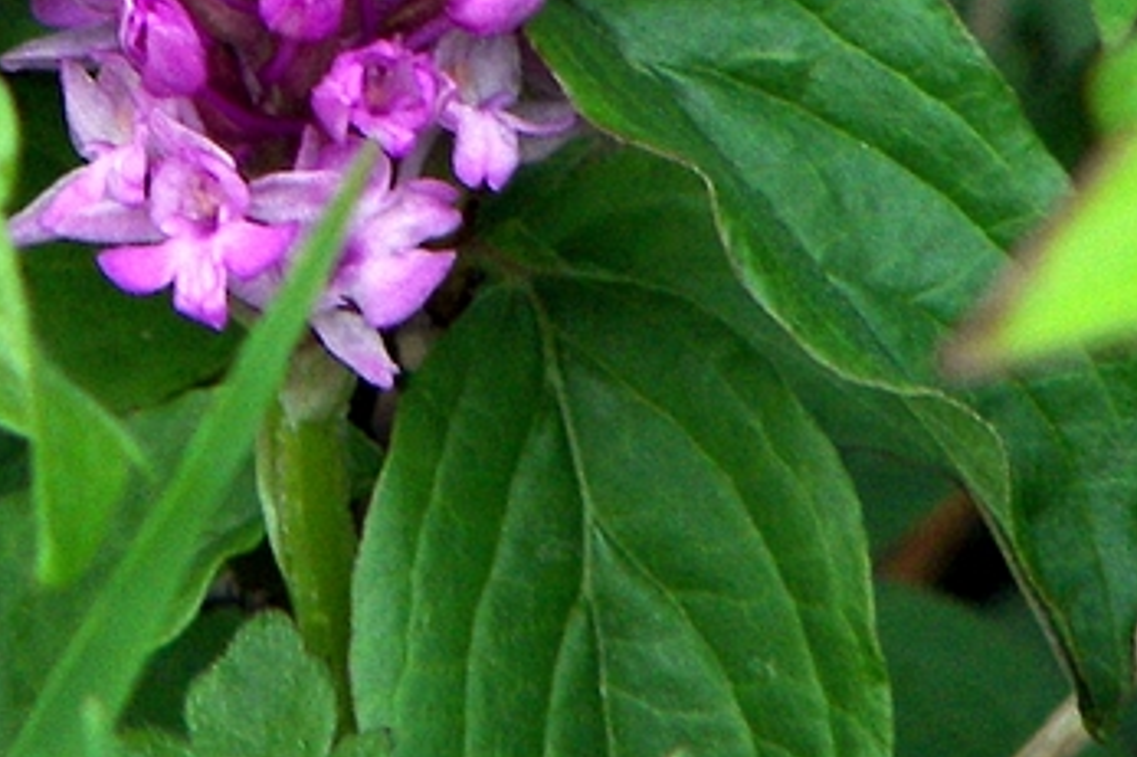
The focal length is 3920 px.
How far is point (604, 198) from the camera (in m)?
0.28
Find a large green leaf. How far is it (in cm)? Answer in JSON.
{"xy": [856, 194], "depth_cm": 25.8}
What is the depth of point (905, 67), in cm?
26.0
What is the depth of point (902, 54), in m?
0.26
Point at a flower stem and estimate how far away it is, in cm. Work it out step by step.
Pixel: (312, 506)
Edge pixels: (299, 345), (345, 722)
Size in pixels = sqrt((345 - 299)**2 + (722 - 345)**2) = 380 px
Actual size ~ 2.6 cm
Depth = focal length * actual size / size in pixels = 3920 * 2.6 / 380 = 26.8 cm
